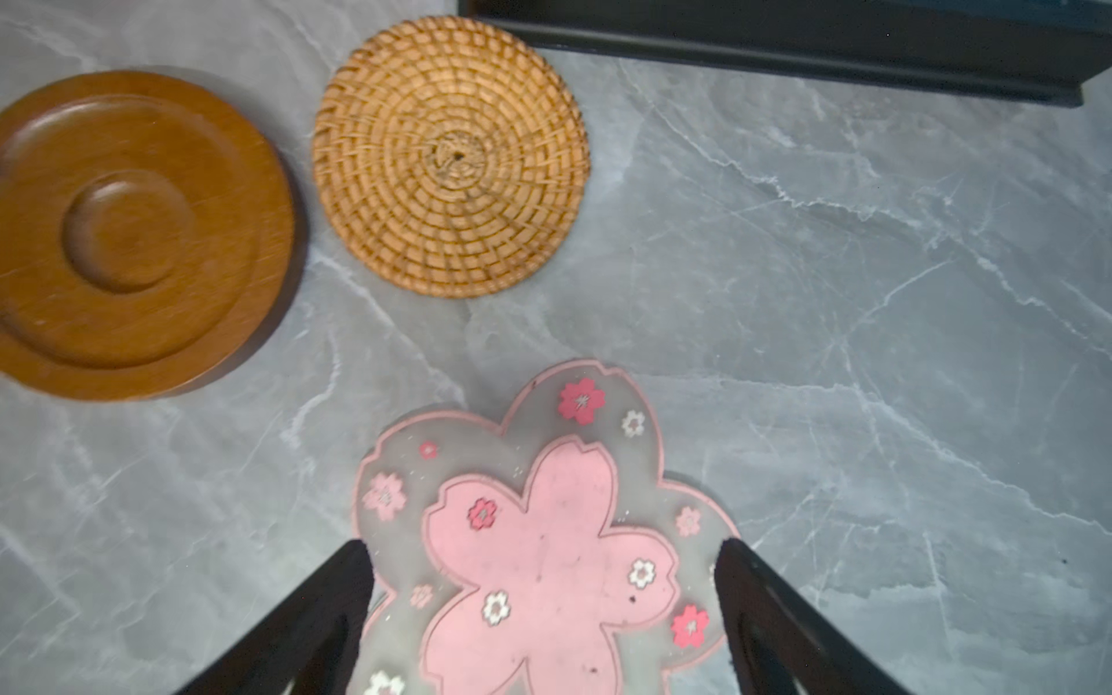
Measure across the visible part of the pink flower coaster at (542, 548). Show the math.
Physical span: about 14.7 cm
Edge pixels: (357, 527), (734, 527)
Span in the image = 734 - 357 = 377 px
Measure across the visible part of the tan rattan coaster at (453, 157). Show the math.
Physical span: about 10.6 cm
Edge pixels: (318, 115), (580, 199)
Span in the image = sqrt((580 - 318)^2 + (199 - 115)^2) = 275 px
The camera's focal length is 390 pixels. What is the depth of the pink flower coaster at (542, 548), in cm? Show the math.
Depth = focal length * physical span / span in the image = 390 * 14.7 / 377 = 15.2 cm
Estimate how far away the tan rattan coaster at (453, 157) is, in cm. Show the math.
Depth = focal length * physical span / span in the image = 390 * 10.6 / 275 = 15.0 cm
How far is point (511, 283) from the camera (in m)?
0.153
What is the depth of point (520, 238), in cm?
15.6
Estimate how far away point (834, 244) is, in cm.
17.8
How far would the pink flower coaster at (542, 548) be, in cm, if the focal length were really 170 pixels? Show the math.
Depth = focal length * physical span / span in the image = 170 * 14.7 / 377 = 6.6 cm
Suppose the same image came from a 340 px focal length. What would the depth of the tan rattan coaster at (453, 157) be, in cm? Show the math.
Depth = focal length * physical span / span in the image = 340 * 10.6 / 275 = 13.1 cm
